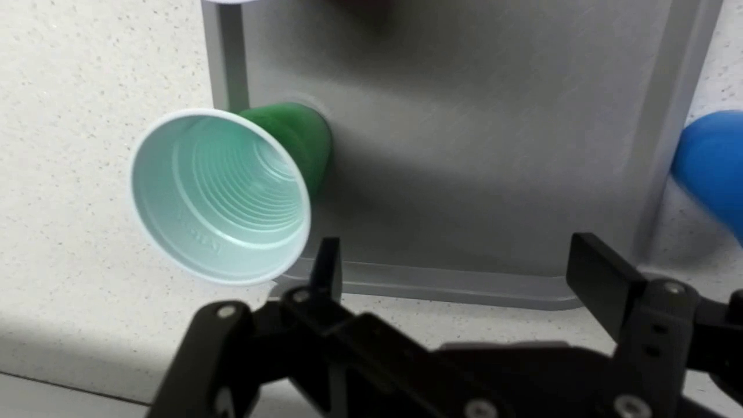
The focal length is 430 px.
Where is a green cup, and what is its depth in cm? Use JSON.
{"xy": [220, 197], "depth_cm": 24.3}
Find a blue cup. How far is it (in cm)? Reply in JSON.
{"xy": [717, 165], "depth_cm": 23.5}
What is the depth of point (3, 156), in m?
0.35
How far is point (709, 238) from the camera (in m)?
0.30
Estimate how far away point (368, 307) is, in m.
0.35
